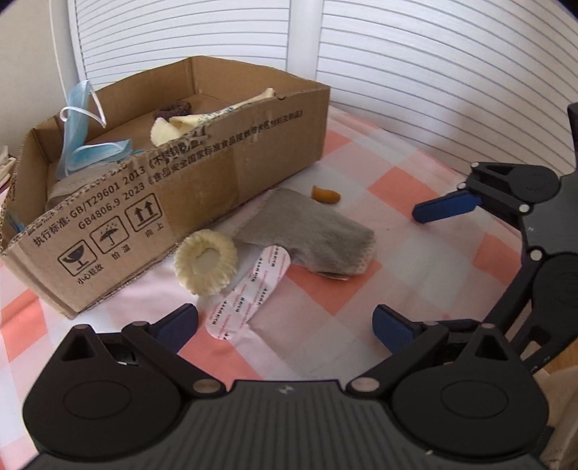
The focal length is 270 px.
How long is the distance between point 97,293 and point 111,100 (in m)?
0.263

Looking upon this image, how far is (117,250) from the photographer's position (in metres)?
0.137

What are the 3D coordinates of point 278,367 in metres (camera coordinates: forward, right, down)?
(0.133, -0.004, 0.067)

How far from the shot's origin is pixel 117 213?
0.123 metres

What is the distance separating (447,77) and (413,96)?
6.5 cm

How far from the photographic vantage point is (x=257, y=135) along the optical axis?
0.167m

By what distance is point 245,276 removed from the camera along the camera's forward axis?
6.68 inches

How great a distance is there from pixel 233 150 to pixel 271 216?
0.170ft

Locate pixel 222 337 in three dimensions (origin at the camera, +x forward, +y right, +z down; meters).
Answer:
(0.142, -0.035, 0.053)

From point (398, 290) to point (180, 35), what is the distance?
60.4 centimetres

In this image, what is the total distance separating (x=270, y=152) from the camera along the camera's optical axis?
0.611ft

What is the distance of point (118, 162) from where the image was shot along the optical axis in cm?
20.9

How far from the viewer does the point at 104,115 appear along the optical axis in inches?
10.24

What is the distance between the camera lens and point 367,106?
1.237 feet

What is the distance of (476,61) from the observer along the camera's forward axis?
0.241m

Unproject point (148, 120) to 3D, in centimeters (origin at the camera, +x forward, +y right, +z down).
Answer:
(28.5, -17.4, -15.5)

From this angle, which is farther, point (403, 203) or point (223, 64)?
point (223, 64)

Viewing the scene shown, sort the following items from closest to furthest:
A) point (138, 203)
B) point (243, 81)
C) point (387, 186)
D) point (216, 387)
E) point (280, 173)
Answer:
point (216, 387) < point (138, 203) < point (280, 173) < point (387, 186) < point (243, 81)

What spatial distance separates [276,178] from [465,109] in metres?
0.330

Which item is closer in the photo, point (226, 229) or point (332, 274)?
point (332, 274)

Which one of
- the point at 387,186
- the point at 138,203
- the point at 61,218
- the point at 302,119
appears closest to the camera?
the point at 61,218

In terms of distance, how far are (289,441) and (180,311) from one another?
94 mm

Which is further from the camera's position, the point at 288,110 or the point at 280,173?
the point at 280,173
